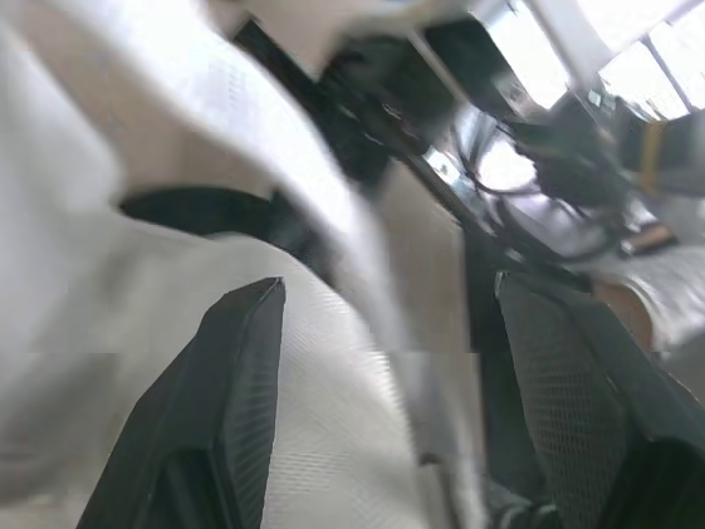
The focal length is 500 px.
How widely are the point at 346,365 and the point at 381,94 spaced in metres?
0.102

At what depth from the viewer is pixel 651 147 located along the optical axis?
334 mm

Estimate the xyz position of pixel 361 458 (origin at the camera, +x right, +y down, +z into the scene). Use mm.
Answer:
(2, 37, 93)

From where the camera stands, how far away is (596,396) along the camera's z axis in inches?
2.49

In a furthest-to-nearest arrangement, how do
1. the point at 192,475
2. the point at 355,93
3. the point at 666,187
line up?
the point at 666,187, the point at 355,93, the point at 192,475

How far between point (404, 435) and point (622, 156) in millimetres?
311

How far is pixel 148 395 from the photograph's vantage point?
6.7cm

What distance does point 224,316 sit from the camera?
0.078m

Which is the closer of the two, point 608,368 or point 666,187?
point 608,368

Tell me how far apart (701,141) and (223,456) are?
0.375m

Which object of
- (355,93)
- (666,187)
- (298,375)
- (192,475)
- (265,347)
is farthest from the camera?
(666,187)

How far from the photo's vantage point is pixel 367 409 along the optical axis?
102 millimetres

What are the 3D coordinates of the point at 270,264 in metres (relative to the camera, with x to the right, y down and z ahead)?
(-0.021, 0.000, 0.127)

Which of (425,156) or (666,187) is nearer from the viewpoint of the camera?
(425,156)

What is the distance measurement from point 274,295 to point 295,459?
0.030 m

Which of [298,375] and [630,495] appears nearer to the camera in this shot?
[630,495]

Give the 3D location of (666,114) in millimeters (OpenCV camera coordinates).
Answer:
(215, -102, 335)

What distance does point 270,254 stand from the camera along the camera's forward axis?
0.427 feet

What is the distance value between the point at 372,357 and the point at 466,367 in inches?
7.11

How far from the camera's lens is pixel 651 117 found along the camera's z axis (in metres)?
0.335

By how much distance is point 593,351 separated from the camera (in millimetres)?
66

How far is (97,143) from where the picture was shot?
17.1cm
